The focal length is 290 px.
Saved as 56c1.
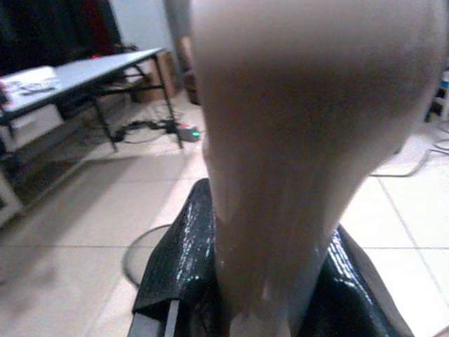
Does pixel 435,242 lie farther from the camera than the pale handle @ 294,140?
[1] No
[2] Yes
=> 2
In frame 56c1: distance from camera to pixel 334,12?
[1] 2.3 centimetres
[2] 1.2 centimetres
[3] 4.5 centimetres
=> 3
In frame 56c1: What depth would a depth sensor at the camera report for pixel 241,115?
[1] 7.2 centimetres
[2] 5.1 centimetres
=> 2
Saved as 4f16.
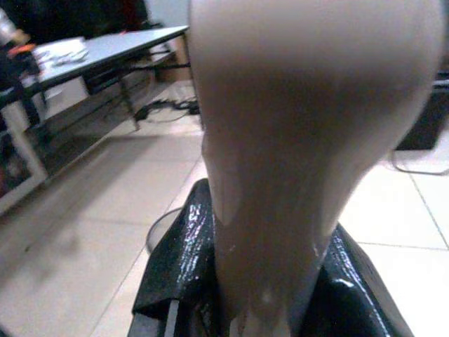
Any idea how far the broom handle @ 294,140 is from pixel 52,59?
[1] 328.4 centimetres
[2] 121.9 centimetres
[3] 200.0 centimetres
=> 2
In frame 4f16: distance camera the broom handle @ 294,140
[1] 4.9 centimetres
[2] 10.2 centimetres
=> 1
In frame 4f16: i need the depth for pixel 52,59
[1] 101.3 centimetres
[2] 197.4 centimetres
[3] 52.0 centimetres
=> 1
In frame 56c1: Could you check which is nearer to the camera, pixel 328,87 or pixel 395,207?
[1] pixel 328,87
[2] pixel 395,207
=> 1
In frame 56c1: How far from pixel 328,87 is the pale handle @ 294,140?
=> 1.0 centimetres
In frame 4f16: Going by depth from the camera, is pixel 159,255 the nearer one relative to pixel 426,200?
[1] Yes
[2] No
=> 1
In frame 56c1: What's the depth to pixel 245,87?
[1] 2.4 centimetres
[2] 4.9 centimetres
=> 2
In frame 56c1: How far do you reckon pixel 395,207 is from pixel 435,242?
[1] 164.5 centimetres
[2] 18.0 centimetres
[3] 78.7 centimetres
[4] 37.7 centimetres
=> 2
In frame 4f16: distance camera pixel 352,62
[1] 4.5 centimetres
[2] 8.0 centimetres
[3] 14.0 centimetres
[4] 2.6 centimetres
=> 1
